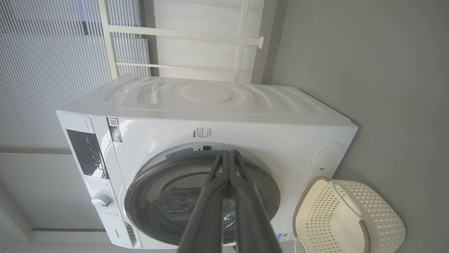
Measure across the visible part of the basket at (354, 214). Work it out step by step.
Physical size ~ 28.5 cm
Opposite edges: (294, 214), (396, 214)
Size in pixels = 396 - 294 = 102 px
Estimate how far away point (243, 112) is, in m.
0.503
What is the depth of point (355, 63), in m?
0.535
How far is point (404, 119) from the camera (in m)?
0.391
